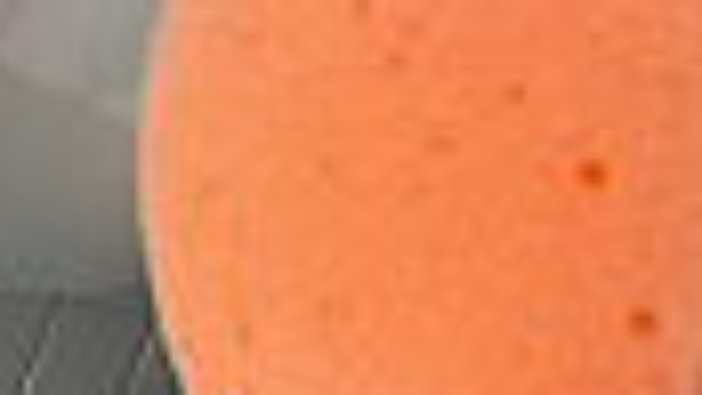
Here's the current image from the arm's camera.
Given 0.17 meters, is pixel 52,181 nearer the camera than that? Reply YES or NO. NO
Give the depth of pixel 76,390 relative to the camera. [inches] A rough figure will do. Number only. 22
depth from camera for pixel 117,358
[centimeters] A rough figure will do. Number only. 56
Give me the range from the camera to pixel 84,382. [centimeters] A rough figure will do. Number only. 56
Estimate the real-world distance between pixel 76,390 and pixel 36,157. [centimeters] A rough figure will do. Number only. 33
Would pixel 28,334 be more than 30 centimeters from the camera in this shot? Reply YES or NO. YES
